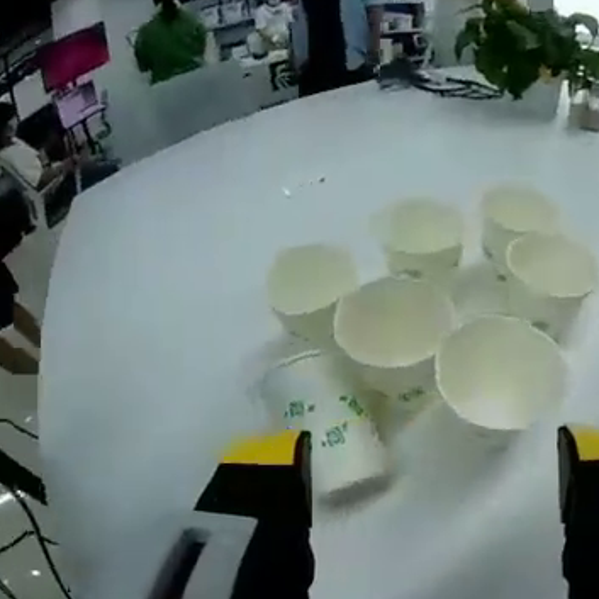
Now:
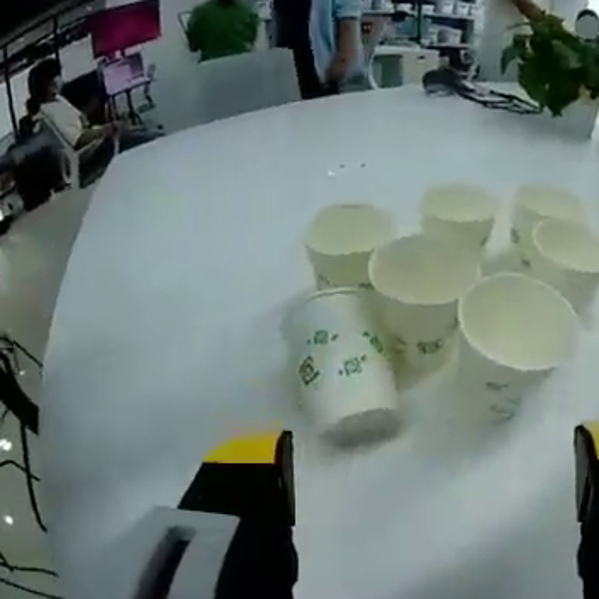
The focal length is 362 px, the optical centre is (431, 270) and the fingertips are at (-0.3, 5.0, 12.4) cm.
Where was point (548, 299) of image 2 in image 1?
[529, 337]
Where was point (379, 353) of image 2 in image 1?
[359, 416]
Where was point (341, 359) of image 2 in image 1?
[322, 430]
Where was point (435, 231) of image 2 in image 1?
[401, 268]
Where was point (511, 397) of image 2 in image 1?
[501, 437]
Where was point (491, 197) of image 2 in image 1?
[457, 212]
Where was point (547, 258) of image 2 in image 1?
[524, 283]
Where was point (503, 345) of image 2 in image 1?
[485, 395]
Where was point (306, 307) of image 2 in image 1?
[278, 373]
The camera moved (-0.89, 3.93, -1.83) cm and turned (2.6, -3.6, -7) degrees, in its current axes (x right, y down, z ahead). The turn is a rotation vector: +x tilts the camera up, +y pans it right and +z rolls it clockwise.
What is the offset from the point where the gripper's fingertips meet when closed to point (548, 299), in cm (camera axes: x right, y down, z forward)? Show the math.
Same point in image 1: (529, 337)
Lens distortion: small
With the camera's turn undone = (529, 337) rotated by (-2.6, 3.6, 7) degrees = (545, 369)
Disparity in y = 369 - 299 = 70 px
Pixels from centre = 369 - 270 = 99 px
Depth = (focal length * move down - pixels from centre * move ahead) / disparity = (362 * 3.93 - 99 * (-1.83)) / 70 = (1422.66 - (-181.17)) / 70 = 1603.83 / 70 = 22.9 cm
Right of the camera ~ 7.8 cm
Down from the camera ~ 1.9 cm
Offset = (right, down, depth) - fingertips = (7.8, 1.9, 22.9) - (-0.3, 5.0, 12.4) = (8.1, -3.1, 10.5) cm
Would the fingertips close on that exact spot? no
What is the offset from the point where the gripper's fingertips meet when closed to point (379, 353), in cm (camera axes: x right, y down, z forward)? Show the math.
Same point in image 1: (359, 416)
Lens distortion: too large to triangulate
Depth by eye ~ 22.0 cm
Right of the camera ~ -3.2 cm
Down from the camera ~ 5.2 cm
Offset = (right, down, depth) - fingertips = (-3.2, 5.2, 22.0) - (-0.3, 5.0, 12.4) = (-2.9, 0.2, 9.6) cm
Would the fingertips close on that exact spot? no
